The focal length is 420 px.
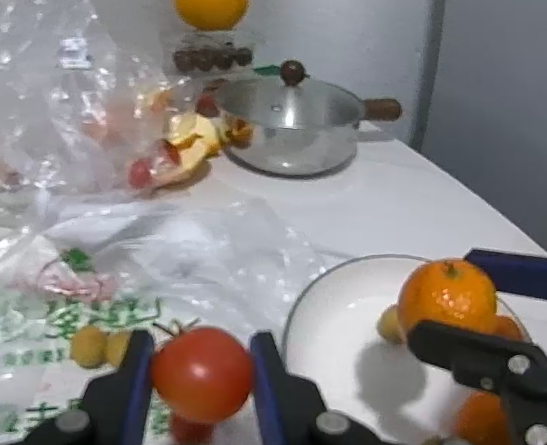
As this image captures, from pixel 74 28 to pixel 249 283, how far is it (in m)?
0.264

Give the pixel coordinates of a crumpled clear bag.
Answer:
(26,74)

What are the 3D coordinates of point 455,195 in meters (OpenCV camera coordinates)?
(0.208, -0.031, 0.440)

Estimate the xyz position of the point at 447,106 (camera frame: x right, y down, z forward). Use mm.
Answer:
(288, -186, 619)

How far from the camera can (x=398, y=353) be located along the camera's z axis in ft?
0.830

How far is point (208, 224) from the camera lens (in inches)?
12.32

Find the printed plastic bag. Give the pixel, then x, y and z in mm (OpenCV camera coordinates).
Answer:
(40, 318), at (-159, 66, 248)

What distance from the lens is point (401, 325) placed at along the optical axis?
15.6 centimetres

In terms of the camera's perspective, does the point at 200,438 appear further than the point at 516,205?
No

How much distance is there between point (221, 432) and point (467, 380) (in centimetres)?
14.2

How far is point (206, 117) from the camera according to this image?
50.8cm

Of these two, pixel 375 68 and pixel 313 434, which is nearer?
pixel 313 434

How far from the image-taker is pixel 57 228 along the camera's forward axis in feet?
0.828

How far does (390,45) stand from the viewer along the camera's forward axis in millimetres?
796

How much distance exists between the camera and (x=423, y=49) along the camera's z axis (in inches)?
33.26

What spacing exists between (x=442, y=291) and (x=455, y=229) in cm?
26.9

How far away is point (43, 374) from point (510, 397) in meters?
0.249

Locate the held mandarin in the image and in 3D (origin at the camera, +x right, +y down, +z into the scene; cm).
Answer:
[447, 296], at (6.5, 2.6, 14.3)

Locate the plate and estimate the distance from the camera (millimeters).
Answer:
(331, 291), 267 millimeters

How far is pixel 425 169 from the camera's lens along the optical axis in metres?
0.483

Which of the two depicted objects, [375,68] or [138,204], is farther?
[375,68]

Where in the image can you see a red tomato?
(203, 374)
